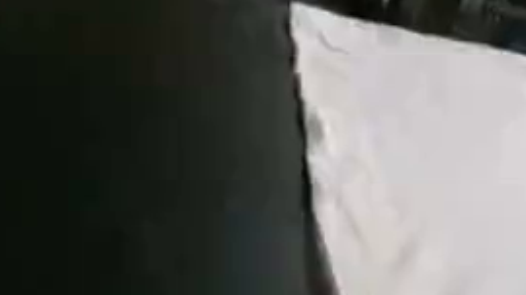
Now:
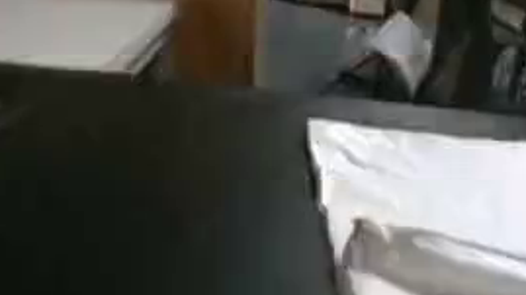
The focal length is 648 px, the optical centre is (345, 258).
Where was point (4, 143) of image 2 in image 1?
out of view
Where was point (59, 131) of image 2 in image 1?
[18, 12]
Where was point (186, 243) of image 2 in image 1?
[135, 130]
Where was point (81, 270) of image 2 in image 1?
[37, 145]
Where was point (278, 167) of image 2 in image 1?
[228, 68]
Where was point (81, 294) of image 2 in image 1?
[36, 165]
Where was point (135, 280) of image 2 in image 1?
[86, 158]
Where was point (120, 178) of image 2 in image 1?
[76, 64]
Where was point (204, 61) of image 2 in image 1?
out of view
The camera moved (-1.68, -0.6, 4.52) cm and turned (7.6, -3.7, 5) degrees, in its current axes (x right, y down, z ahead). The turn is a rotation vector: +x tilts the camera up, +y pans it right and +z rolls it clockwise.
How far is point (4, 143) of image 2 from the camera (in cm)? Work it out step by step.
Match in image 1: out of view, so can't triangulate
Estimated depth: about 39.4 cm
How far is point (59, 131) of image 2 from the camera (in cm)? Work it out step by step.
Match in image 1: (18, 12)
Lens distortion: small
Without the rotation = (18, 12) rotated by (-7.6, 3.7, -5) degrees = (65, 137)
Parallax in x = 65 - 59 = 6 px, too small to triangulate
Estimated depth: about 41.8 cm
